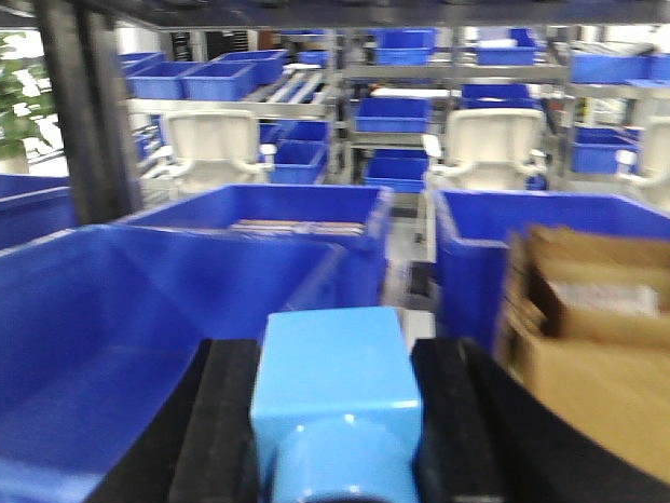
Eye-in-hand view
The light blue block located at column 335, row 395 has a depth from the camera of 0.093 m.
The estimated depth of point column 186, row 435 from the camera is 0.084 m.
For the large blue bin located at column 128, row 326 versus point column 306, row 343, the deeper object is the large blue bin located at column 128, row 326.
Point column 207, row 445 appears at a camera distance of 0.082 m.
